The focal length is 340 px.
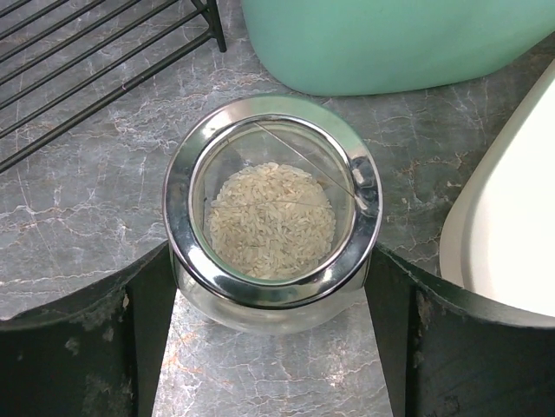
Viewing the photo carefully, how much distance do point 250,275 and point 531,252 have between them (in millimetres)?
109

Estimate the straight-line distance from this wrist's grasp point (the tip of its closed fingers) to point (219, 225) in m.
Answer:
0.039

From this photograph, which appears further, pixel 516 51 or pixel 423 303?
pixel 516 51

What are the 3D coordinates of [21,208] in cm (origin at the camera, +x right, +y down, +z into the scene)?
(-15.7, 0.0, 20.7)

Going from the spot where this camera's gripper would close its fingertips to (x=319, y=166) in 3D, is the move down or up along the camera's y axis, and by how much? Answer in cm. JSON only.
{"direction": "up", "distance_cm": 3.3}

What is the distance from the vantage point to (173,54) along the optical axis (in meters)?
0.209

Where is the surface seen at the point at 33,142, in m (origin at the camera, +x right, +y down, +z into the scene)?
(-0.148, -0.040, 0.205)

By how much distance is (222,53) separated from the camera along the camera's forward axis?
0.224m

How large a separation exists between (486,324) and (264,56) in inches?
7.09

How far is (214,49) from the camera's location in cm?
22.4

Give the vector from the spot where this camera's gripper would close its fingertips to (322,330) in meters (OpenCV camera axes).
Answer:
(0.029, 0.053, 0.050)

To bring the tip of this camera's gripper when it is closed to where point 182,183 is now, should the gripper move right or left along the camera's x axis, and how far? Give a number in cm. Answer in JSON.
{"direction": "left", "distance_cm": 2.8}

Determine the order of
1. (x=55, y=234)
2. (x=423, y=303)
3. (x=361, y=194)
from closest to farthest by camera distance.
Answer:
(x=423, y=303)
(x=361, y=194)
(x=55, y=234)

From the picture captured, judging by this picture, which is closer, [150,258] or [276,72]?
[150,258]

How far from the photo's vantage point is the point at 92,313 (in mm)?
77

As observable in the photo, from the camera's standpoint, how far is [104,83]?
219 mm

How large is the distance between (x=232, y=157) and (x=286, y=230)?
3.2 centimetres

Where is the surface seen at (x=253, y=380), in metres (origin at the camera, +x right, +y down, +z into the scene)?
(-0.013, 0.099, 0.195)

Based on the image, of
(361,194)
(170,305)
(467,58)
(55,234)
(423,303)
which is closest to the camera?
(423,303)

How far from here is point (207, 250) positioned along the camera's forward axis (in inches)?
4.11

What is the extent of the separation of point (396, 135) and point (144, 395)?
0.642 feet

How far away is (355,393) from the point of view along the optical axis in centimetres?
19.5

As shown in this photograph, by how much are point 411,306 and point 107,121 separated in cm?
20.7

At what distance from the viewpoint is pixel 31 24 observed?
0.733ft

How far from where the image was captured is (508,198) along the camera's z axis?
0.131 m

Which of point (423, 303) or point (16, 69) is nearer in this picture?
point (423, 303)
